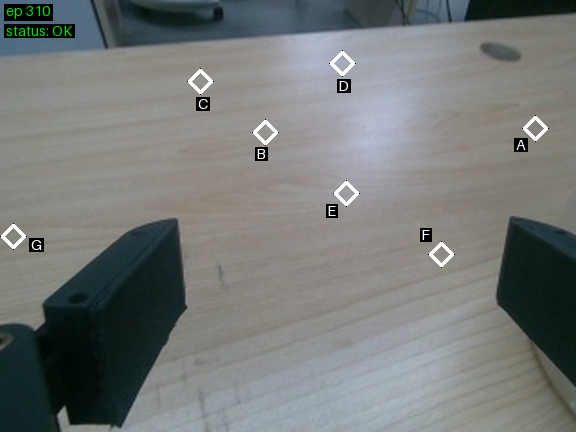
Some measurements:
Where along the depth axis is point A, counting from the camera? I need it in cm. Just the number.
34.8

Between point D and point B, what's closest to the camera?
point B

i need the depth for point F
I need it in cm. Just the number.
24.7

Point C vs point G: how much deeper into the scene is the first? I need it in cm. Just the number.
12.8

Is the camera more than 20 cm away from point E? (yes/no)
yes

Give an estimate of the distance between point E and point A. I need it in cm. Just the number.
20.7

